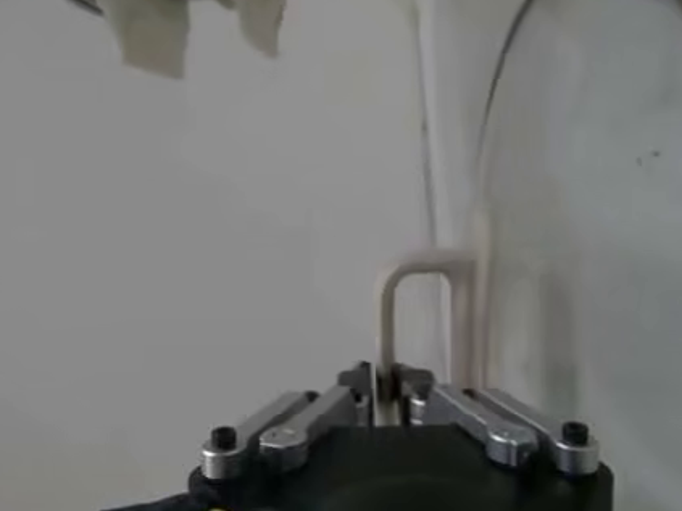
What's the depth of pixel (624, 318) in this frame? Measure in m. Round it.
Around 0.18 metres.
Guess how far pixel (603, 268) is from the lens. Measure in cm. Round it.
Around 19 centimetres.
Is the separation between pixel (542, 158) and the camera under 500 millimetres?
Yes.
